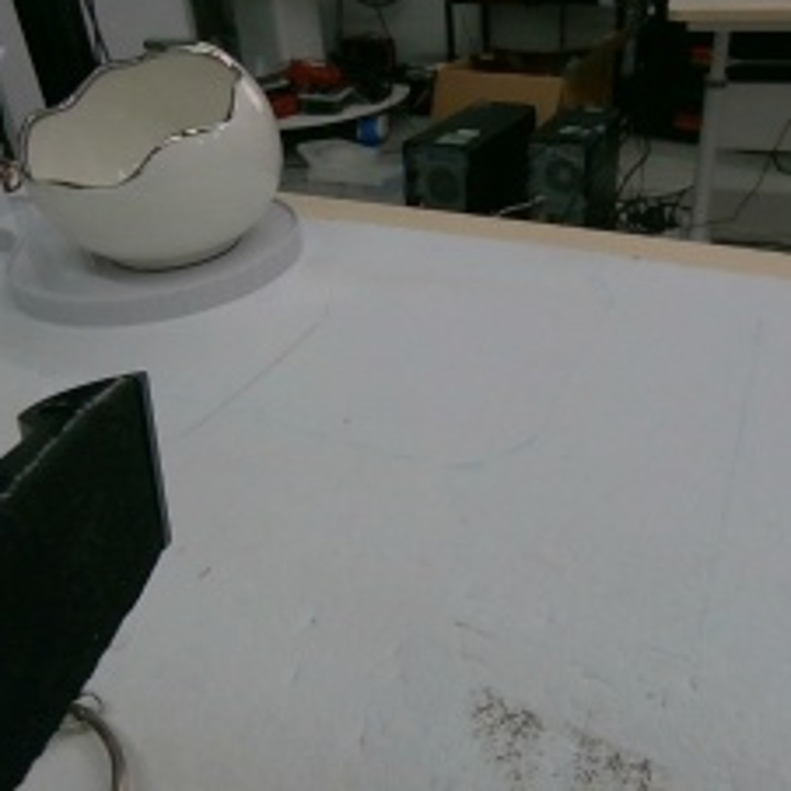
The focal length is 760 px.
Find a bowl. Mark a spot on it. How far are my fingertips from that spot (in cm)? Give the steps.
Where the fingertips would meet: at (501, 414), depth ≈ 11.2 cm
Bowl: at (110, 134), depth ≈ 44.5 cm
Ahead = object depth − fingertip depth = 44.5 − 11.2 = 33.3 cm
Right of the fingertips ≈ -20.3 cm
Down from the fingertips ≈ -14.5 cm
Total distance = √(ahead² + right² + down²) = √(33.3² + (-20.3)² + (-14.5)²) = 41.6 cm
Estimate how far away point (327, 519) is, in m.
0.261
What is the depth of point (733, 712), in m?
0.193
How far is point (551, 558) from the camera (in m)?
0.241
